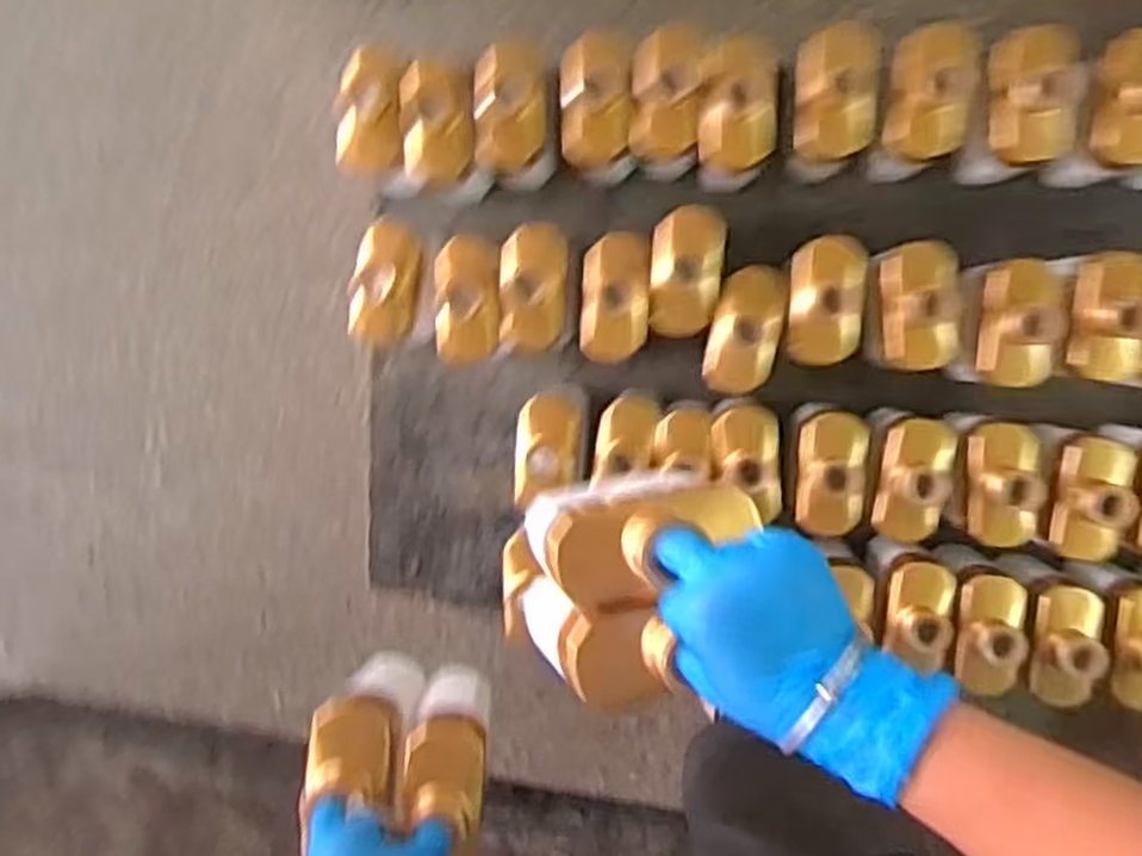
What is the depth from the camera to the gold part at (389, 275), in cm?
88.6
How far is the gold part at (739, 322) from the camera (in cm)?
83.8
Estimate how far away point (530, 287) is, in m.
0.843
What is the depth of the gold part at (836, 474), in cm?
84.7
